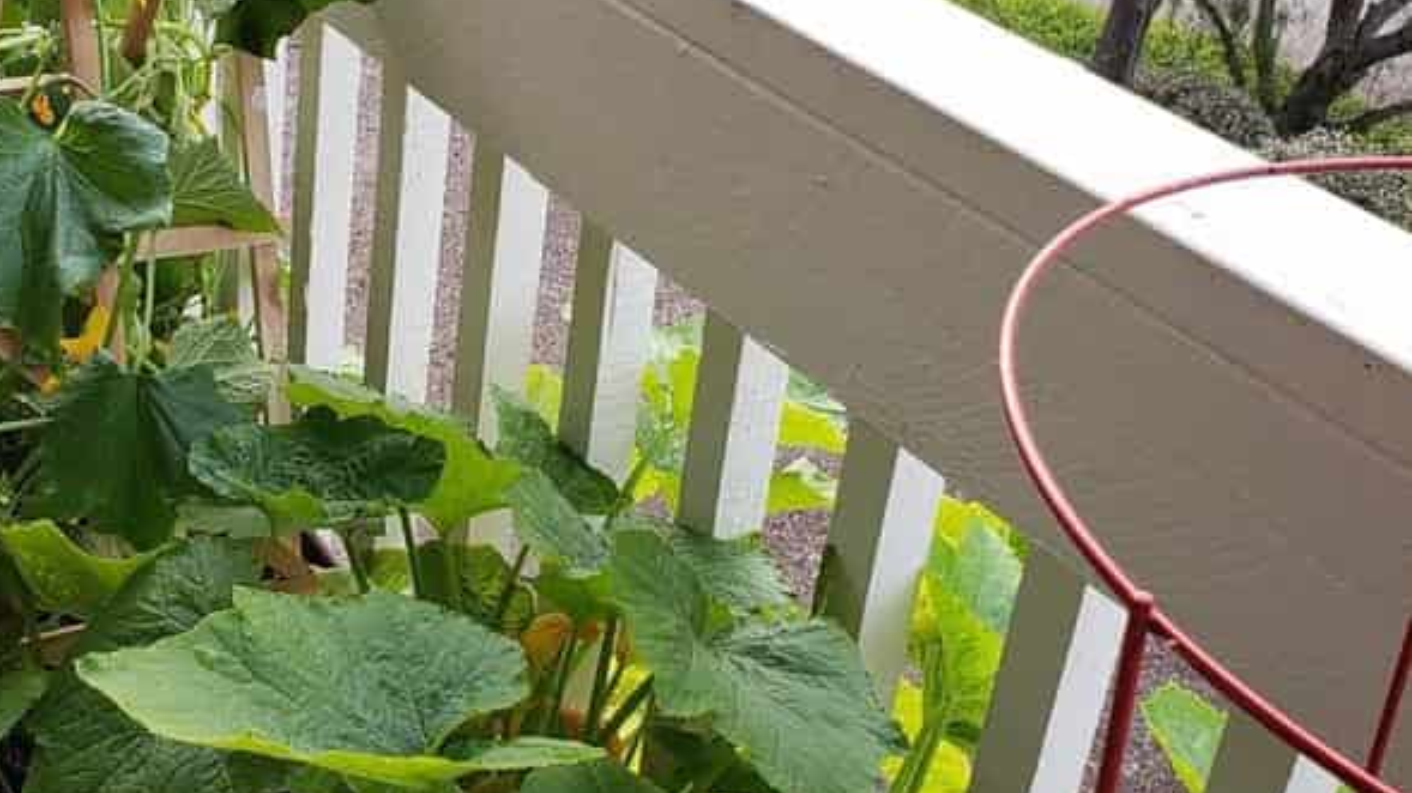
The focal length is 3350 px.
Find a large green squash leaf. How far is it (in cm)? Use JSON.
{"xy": [329, 683], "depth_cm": 229.1}
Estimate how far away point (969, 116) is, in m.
2.25
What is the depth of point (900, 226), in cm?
231.0
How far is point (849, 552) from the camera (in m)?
2.52
